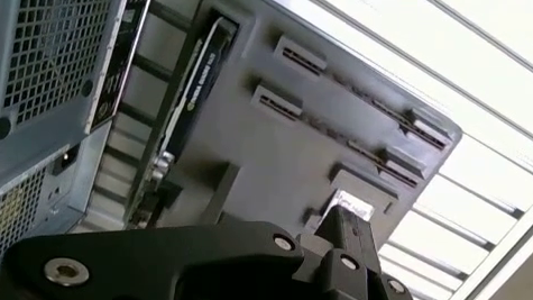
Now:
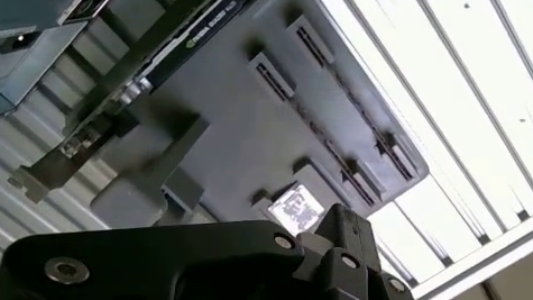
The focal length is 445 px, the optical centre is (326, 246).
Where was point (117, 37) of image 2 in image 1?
[139, 123]
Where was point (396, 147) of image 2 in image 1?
[418, 122]
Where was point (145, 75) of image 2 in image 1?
[164, 149]
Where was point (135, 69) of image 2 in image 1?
[155, 146]
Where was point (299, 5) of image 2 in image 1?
[278, 27]
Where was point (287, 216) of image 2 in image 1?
hidden
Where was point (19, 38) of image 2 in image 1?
[65, 157]
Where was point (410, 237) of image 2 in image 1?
[469, 202]
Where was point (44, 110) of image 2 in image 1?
[106, 207]
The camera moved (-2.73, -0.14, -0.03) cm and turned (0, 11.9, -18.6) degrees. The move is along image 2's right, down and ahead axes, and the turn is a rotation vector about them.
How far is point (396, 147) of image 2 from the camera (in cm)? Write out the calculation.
Match in image 1: (418, 122)
Lens distortion: small
Corrected for the turn = (418, 122) rotated by (0, -11.9, 18.6) degrees = (359, 146)
Shift in x = 359 − 396 = -37 px
Pixels from centre = 359 − 326 = 33 px
Depth = (focal length × move right − pixels from centre × move ahead) / shift = (445 × (-2.73) − 33 × (-0.03)) / (-37) = (-1214.85 − (-0.99)) / (-37) = -1213.86 / (-37) = 32.8 cm
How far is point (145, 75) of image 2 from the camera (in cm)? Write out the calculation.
Match in image 1: (164, 149)
Lens distortion: small
Corrected for the turn = (164, 149) rotated by (0, -11.9, 18.6) degrees = (96, 73)
Shift in x = 96 − 145 = -49 px
Pixels from centre = 96 − 326 = -230 px
Depth = (focal length × move right − pixels from centre × move ahead) / shift = (445 × (-2.73) − (-230) × (-0.03)) / (-49) = (-1214.85 − 6.9) / (-49) = -1221.75 / (-49) = 24.9 cm
